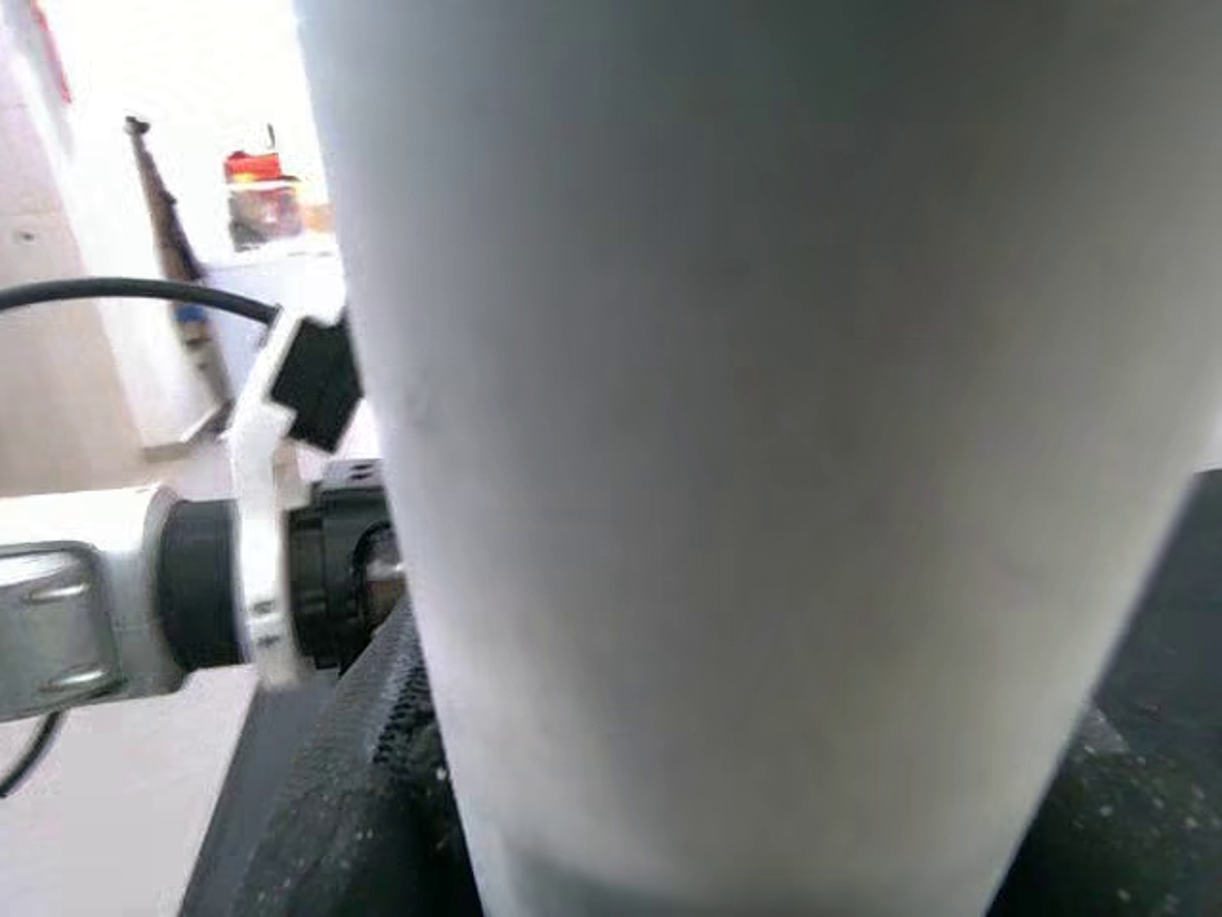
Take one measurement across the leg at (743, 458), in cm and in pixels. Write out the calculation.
Real size ≈ 5.7 cm
Endpoints: (384, 458), (1200, 458)
Size in the image = 1200 - 384 = 816 px
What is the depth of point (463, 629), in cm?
6.0
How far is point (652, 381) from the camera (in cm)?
4.4
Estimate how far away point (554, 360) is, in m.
0.045
